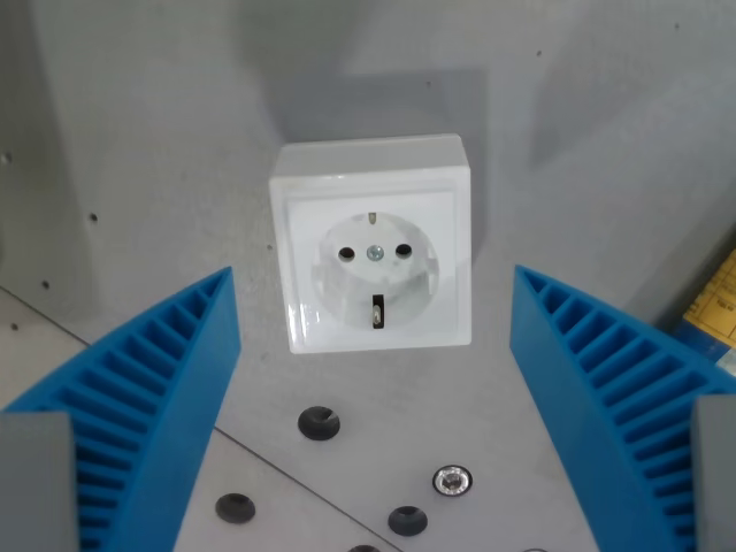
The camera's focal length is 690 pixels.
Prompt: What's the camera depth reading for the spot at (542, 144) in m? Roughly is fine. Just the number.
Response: 0.25

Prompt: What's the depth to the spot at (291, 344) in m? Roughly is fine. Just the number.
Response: 0.23

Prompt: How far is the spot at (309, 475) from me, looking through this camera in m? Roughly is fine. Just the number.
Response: 0.31

